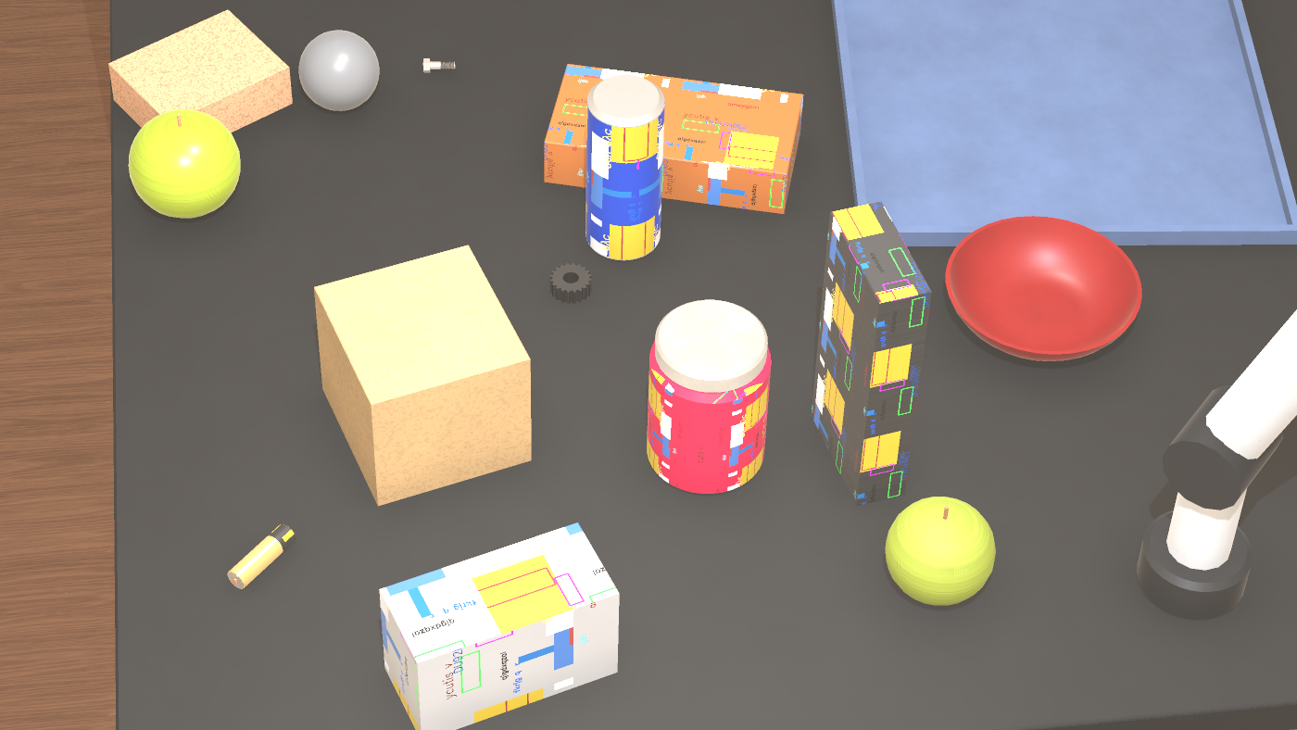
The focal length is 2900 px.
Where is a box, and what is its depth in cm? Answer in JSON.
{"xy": [424, 374], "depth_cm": 183.5}
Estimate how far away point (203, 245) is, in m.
2.05
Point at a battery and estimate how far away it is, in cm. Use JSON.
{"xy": [261, 556], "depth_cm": 183.9}
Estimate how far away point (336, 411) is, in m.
1.93
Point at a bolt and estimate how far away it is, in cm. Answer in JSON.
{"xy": [436, 65], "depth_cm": 218.2}
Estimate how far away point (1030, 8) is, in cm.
225.0
